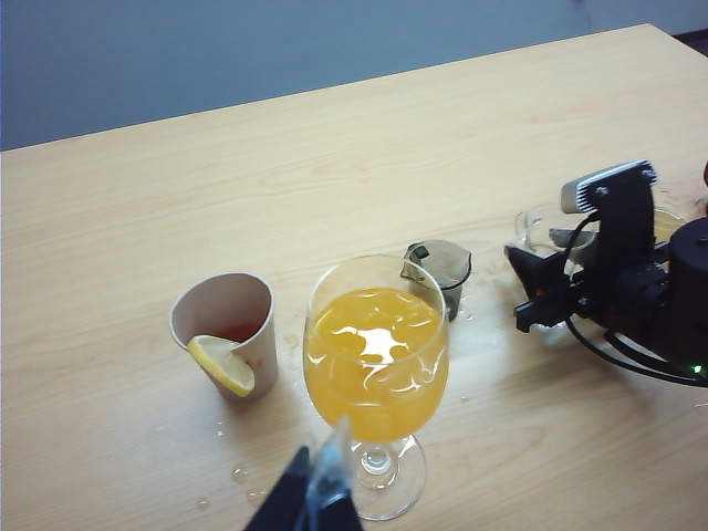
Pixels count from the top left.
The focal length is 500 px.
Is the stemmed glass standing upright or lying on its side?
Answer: The stemmed glass is standing upright.
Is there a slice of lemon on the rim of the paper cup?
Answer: Yes, there is.
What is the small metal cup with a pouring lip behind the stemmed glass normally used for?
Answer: Measuring or pouring liquids
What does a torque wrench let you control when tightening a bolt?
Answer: How much turning force is applied
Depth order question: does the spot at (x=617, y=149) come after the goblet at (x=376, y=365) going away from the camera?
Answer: Yes.
